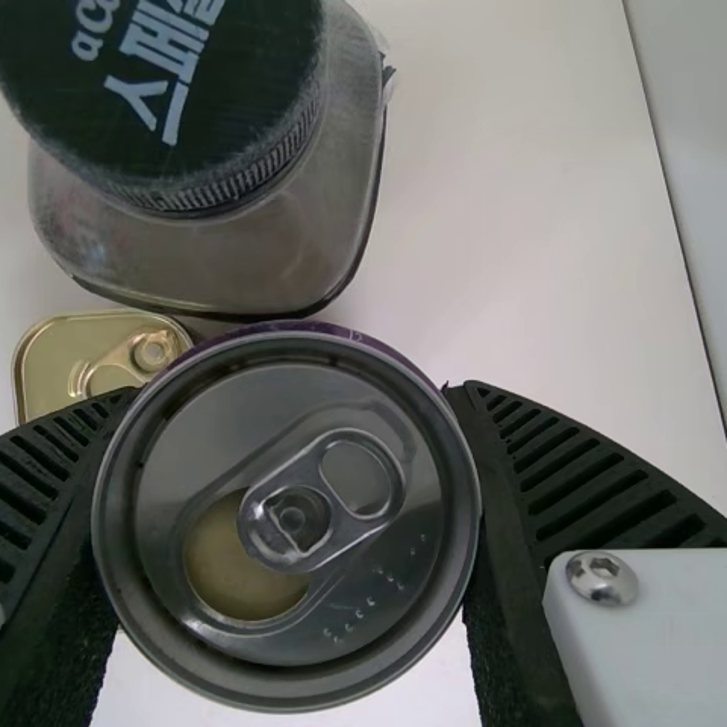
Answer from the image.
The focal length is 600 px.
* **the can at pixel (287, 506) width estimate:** 52mm.
